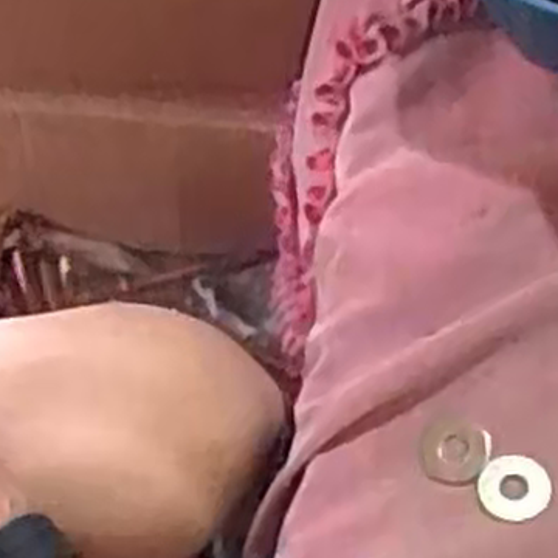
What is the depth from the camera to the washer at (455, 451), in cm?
44.9
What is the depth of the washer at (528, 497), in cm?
43.8
